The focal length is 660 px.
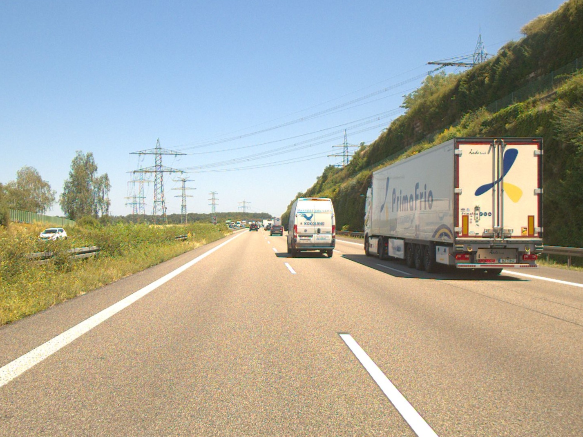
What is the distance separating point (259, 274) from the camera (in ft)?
66.5

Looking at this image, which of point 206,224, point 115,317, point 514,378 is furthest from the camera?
point 206,224

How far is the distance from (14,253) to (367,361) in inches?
369

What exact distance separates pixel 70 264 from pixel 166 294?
4412mm

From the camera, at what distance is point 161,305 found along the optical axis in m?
12.5

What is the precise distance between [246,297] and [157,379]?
758cm

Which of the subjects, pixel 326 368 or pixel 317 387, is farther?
pixel 326 368

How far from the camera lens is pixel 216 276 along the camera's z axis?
19397 mm

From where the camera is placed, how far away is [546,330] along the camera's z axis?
9.95 meters

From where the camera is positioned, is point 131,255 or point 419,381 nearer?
point 419,381

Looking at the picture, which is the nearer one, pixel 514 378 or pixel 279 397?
pixel 279 397

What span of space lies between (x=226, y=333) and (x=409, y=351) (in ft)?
8.36

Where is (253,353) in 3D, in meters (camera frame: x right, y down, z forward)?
(-0.46, 1.55, 7.93)

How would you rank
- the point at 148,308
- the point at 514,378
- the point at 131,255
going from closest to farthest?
1. the point at 514,378
2. the point at 148,308
3. the point at 131,255

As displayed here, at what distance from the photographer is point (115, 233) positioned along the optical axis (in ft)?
80.3

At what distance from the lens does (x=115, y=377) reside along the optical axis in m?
6.53

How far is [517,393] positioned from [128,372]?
3816 mm

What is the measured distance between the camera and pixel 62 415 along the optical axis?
515 cm

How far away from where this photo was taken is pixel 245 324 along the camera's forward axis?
33.1ft

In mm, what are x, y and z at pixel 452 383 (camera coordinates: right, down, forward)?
(1589, 1554, 6604)

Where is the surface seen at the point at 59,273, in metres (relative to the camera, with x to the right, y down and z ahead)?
(-5.76, 1.31, 16.13)

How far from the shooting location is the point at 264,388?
6.23 metres

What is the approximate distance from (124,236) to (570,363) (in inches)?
761
